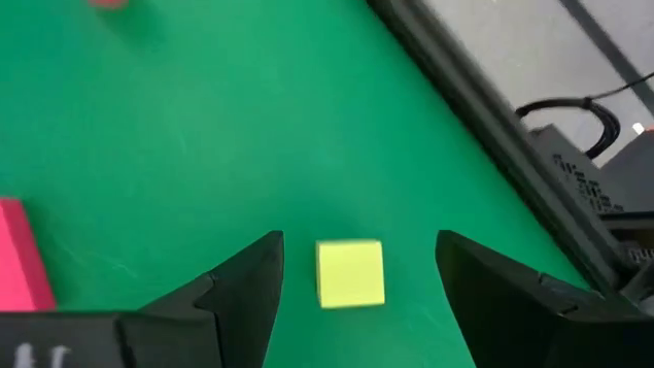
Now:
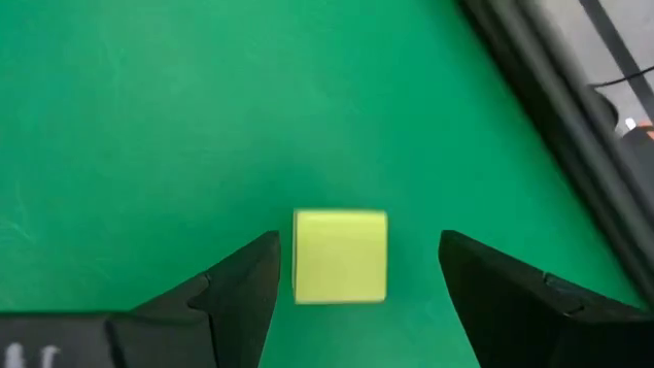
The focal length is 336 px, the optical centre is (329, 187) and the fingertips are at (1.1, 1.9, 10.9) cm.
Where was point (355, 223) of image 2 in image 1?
[359, 247]
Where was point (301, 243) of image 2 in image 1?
[322, 264]
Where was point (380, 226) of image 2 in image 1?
[377, 249]
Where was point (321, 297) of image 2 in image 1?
[338, 302]
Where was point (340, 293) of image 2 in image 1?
[351, 299]
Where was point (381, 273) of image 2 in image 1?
[380, 282]
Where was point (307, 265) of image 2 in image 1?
[327, 279]
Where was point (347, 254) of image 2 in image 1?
[354, 270]
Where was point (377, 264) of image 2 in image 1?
[376, 276]
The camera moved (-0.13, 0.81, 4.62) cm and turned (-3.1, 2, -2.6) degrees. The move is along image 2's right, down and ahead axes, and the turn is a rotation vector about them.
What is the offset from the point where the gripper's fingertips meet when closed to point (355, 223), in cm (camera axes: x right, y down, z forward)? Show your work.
In image 1: (359, 247)
Lens distortion: small, but the parallax is too slight for a reliable depth
Estimated depth ≈ 10.9 cm
Right of the camera = (x - centre x) * depth / focal length = (355 - 329) * 10.9 / 336 = 0.8 cm
Down from the camera = (y - centre y) * depth / focal length = (223 - 187) * 10.9 / 336 = 1.2 cm
From the fingertips = (right, down, depth) - fingertips = (0.8, 1.2, 10.9) - (1.1, 1.9, 10.9) = (-0.3, -0.7, 0.0) cm
Is that point where the fingertips would close? yes
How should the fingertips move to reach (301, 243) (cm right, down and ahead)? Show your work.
In image 1: (322, 264)
Lens distortion: small
Corrected for the turn = (322, 264) rotated by (3.1, -2, 2.6) degrees = (307, 245)
Parallax in x = 307 - 301 = 6 px, too small to triangulate
Estimated depth ≈ 10.6 cm
Right of the camera = (x - centre x) * depth / focal length = (301 - 329) * 10.6 / 336 = -0.9 cm
Down from the camera = (y - centre y) * depth / focal length = (243 - 187) * 10.6 / 336 = 1.8 cm
From the fingertips = (right, down, depth) - fingertips = (-0.9, 1.8, 10.6) - (1.1, 1.9, 10.9) = (-2.0, -0.1, -0.3) cm
Is that point where the fingertips would close? yes
